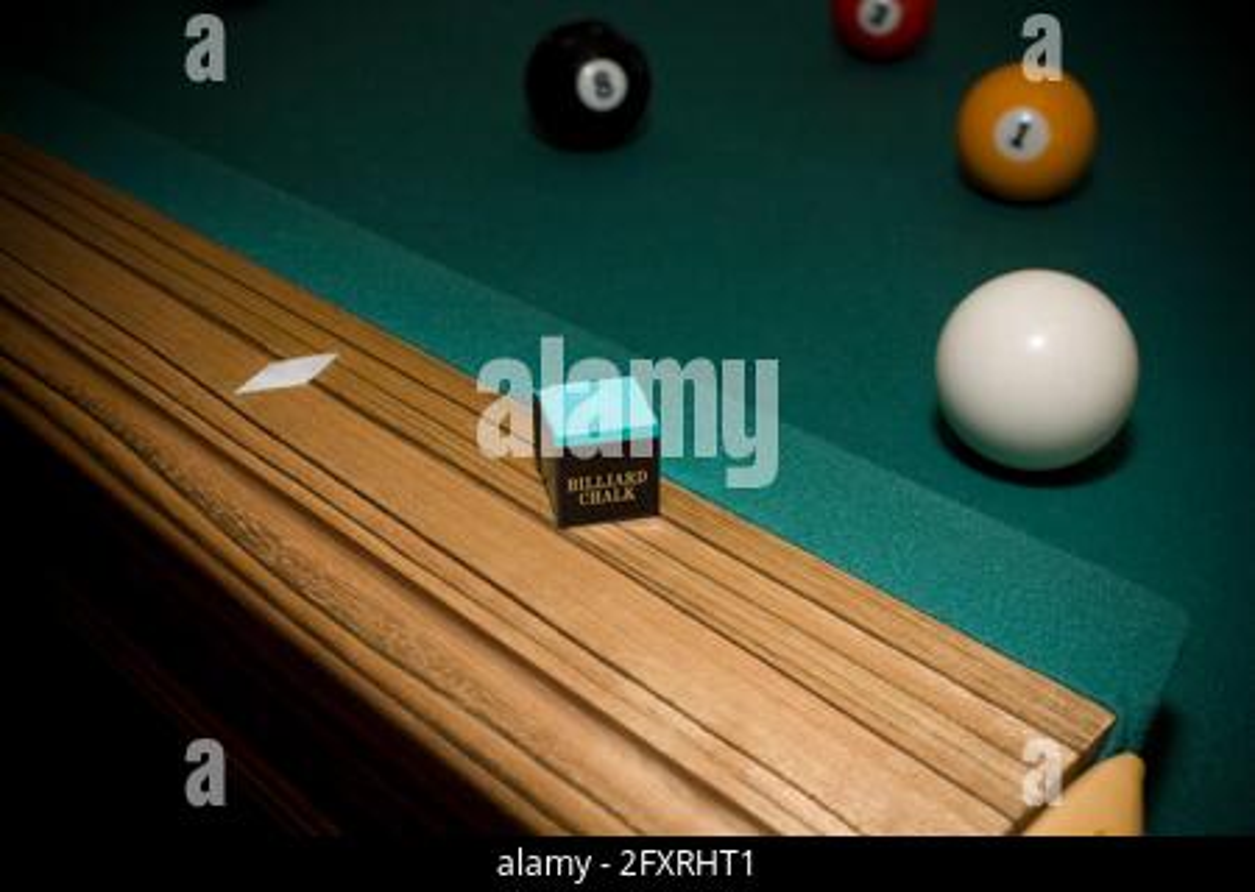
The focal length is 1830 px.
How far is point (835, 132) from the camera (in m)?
0.758
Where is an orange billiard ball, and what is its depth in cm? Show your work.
Position in the image: (1027, 135)
Edges: (960, 124), (1097, 143)
Span in the image = √((1097 - 960)² + (143 - 124)²) = 138 px
Real span ≈ 5.1 cm
Distance from the camera = focal length × real span / span in the image = 1830 × 5.1 / 138 = 67.6 cm
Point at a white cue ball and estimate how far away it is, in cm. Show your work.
Position in the image: (1036, 372)
Edges: (938, 380), (1136, 360)
Span in the image = √((1136 - 938)² + (380 - 360)²) = 199 px
Real span ≈ 5.9 cm
Distance from the camera = focal length × real span / span in the image = 1830 × 5.9 / 199 = 54.3 cm
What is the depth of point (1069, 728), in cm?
41.5
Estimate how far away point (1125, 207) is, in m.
0.700
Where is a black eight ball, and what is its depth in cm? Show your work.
Position in the image: (587, 87)
Edges: (570, 26), (603, 146)
Span in the image = √((603 - 570)² + (146 - 26)²) = 124 px
Real span ≈ 4.9 cm
Distance from the camera = focal length × real span / span in the image = 1830 × 4.9 / 124 = 72.3 cm
